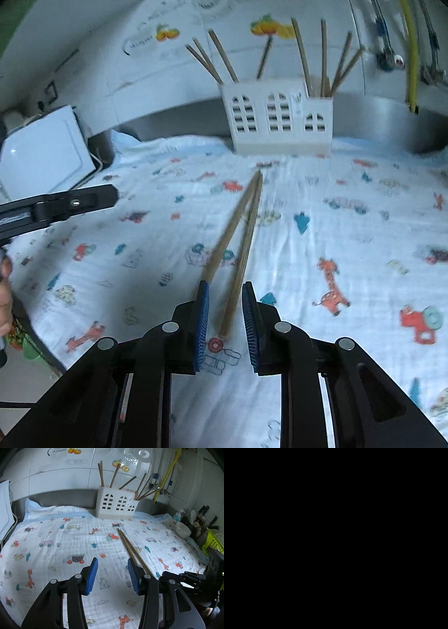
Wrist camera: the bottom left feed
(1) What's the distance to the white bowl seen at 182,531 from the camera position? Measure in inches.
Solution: Approximately 15.3 inches
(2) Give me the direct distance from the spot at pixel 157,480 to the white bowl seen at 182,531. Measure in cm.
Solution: Approximately 34.7 centimeters
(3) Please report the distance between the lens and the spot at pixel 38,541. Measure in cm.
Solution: Approximately 19.8 centimeters
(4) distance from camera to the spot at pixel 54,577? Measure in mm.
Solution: Approximately 141 millimeters
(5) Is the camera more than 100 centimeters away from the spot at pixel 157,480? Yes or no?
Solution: No
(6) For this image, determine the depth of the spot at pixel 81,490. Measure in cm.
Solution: Approximately 33.9 centimeters
